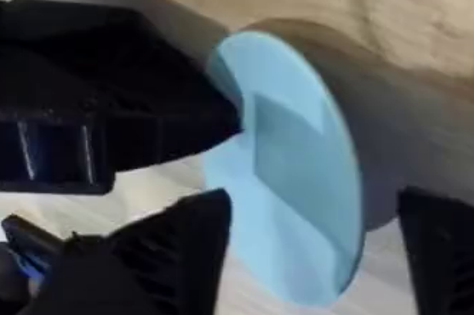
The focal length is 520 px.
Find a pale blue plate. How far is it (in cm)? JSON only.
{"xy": [285, 169], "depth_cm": 21.3}
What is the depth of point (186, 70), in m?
0.228
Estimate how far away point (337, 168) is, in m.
0.181
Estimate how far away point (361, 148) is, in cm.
22.1
